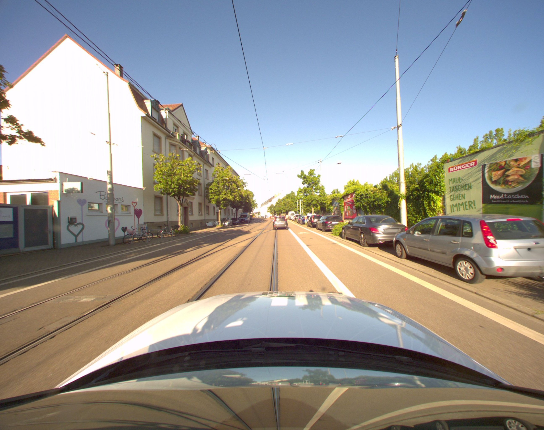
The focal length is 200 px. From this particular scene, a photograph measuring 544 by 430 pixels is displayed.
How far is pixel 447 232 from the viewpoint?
522 centimetres

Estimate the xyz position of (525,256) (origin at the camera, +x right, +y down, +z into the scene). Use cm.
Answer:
(473, 79, 386)

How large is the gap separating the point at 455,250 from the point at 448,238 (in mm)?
340

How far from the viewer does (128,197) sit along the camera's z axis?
54.6ft

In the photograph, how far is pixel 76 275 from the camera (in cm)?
593

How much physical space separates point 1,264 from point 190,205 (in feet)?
68.7

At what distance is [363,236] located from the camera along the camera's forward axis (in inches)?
370

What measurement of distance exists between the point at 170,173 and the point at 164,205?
16.5ft

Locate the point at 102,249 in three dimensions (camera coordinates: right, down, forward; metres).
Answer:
(-9.46, 1.95, 11.13)

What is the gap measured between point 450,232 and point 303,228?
1923 centimetres

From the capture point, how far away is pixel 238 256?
8.03 m

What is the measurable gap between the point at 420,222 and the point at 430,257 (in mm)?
1098

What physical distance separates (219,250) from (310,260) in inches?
181

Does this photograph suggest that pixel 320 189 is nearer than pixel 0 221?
No

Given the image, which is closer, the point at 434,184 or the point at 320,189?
the point at 434,184

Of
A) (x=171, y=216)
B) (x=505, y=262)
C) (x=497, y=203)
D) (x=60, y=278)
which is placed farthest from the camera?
(x=171, y=216)

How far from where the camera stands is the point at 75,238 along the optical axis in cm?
1219

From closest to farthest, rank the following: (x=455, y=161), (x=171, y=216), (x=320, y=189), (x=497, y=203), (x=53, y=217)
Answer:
(x=497, y=203) < (x=455, y=161) < (x=53, y=217) < (x=171, y=216) < (x=320, y=189)

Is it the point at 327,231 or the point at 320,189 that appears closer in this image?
the point at 327,231

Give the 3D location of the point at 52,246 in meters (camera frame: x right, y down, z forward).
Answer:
(-12.22, 1.76, 11.12)

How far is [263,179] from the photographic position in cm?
2249

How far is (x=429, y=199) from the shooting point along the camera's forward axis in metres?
10.1

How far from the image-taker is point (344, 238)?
12061mm
